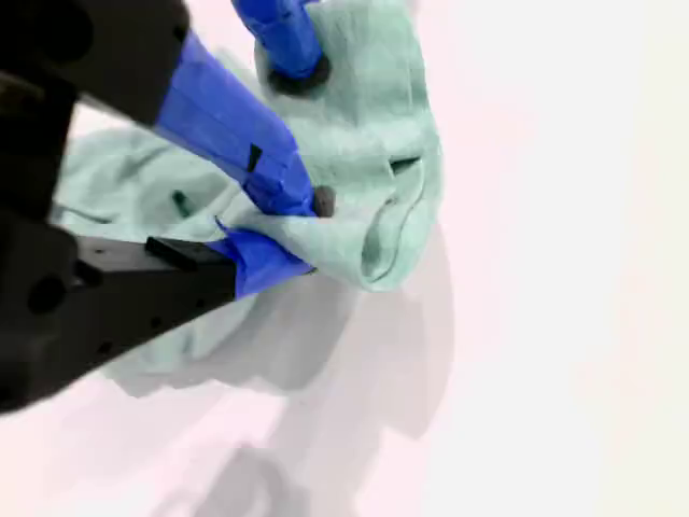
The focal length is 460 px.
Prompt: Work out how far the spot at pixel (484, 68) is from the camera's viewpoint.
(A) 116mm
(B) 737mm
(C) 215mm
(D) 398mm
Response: C

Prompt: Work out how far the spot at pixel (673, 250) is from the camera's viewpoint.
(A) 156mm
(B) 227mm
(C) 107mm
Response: A

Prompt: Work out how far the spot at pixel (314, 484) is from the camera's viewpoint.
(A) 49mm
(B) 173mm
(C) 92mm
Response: B

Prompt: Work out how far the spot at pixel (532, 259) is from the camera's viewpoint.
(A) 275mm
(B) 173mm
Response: B

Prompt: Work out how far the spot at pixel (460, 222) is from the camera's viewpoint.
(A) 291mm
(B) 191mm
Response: B

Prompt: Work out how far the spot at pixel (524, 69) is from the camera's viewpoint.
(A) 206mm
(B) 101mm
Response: A

